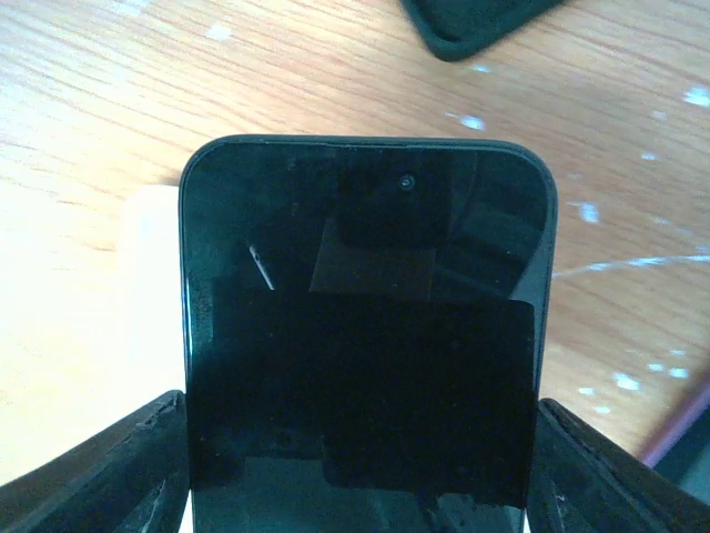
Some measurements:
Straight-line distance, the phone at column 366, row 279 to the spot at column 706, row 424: 12.5 centimetres.
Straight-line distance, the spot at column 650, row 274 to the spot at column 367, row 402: 10.8 centimetres.
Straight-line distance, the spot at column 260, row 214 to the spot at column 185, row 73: 12.0 centimetres.
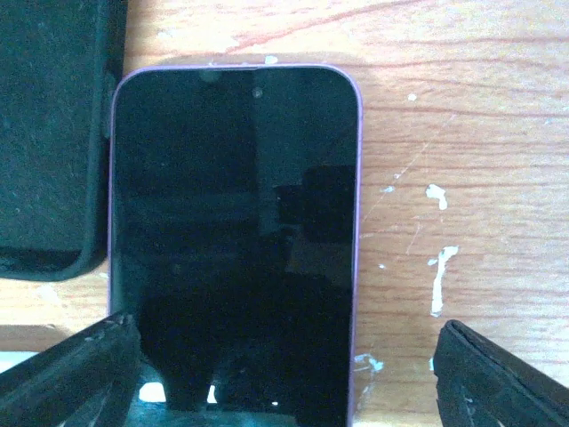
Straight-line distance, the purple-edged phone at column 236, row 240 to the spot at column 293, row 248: 1.7 centimetres.
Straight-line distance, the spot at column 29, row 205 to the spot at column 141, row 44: 6.2 centimetres.
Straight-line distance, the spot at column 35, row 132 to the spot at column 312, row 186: 8.8 centimetres.
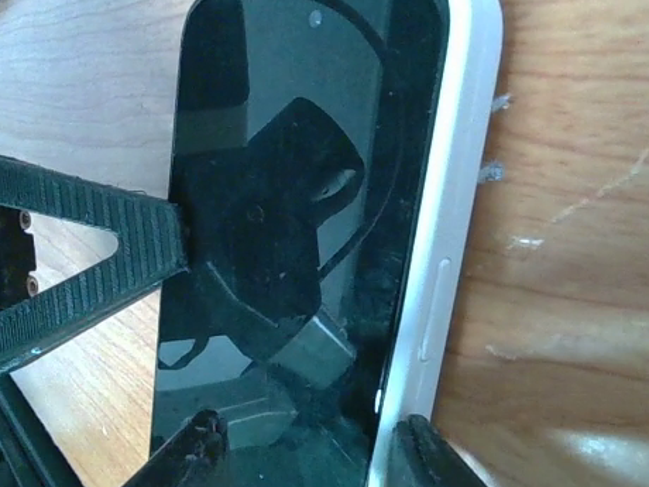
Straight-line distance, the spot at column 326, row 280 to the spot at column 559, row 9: 5.7 centimetres.
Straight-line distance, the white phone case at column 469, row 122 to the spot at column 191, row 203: 7.1 centimetres.
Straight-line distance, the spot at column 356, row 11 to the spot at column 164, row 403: 10.7 centimetres.
